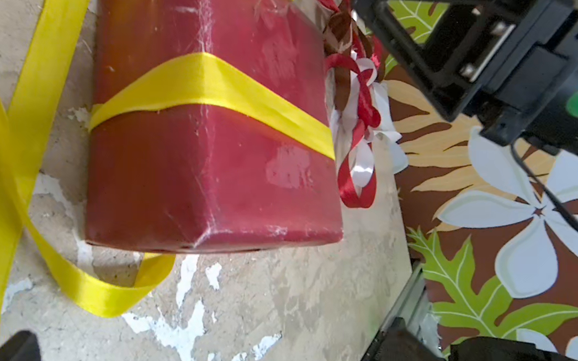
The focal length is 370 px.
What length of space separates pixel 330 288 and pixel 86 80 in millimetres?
310

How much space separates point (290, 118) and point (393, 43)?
7.0cm

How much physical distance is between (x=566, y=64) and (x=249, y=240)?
0.160 metres

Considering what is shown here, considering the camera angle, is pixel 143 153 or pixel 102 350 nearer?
pixel 143 153

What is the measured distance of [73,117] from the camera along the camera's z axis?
0.162 metres

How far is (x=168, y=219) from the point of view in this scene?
0.131m

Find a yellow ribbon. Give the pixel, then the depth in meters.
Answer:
[190,90], 0.133 meters

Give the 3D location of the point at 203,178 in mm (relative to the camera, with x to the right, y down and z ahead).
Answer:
(-31, -1, 129)

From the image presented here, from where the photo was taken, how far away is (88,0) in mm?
166

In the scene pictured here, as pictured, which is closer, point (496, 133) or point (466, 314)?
point (496, 133)

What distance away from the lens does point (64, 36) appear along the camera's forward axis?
159 mm

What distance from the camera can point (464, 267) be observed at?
2.414 feet

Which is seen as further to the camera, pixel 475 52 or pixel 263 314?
pixel 263 314

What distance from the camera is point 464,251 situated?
733mm

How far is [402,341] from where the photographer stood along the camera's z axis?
0.327 ft

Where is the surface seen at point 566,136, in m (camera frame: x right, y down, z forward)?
(0.143, -0.024, 0.229)

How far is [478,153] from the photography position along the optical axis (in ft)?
2.309

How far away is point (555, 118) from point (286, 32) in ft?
0.482
